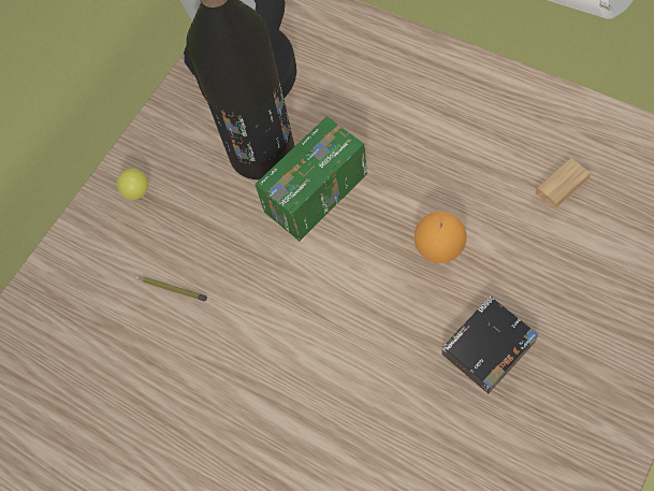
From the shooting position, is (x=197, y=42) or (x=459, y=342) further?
(x=459, y=342)

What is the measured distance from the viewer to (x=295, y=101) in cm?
113.1

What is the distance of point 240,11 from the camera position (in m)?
0.85

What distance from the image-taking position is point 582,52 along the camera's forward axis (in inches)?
72.82

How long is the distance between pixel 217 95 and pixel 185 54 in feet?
0.50

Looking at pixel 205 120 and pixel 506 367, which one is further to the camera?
pixel 205 120

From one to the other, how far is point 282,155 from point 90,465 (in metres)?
0.43

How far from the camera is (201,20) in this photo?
85.1cm

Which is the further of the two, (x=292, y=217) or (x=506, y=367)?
(x=292, y=217)

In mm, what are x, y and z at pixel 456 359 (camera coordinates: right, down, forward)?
(144, 126, 933)

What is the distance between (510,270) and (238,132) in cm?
36.0

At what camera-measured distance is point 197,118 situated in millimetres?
1134

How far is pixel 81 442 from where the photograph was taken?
95.9 centimetres

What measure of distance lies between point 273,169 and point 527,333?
0.35 meters

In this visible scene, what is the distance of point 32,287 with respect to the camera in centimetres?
104.8

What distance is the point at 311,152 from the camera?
100.8cm

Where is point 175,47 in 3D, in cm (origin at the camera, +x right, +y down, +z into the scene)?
(-35.3, -46.1, 195.7)
